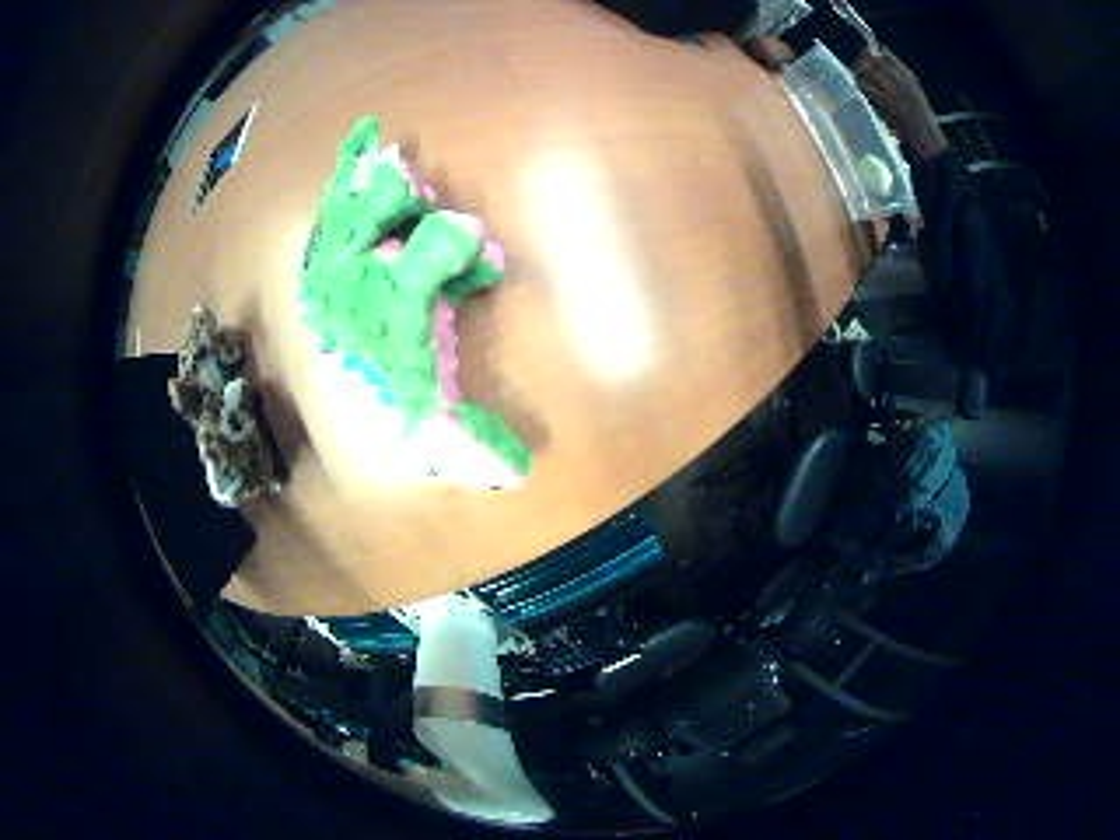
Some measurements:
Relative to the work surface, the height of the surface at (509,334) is 0 mm.
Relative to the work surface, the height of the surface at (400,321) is 56 mm.
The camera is 207 mm above the work surface.
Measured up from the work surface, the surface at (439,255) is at 66 mm.
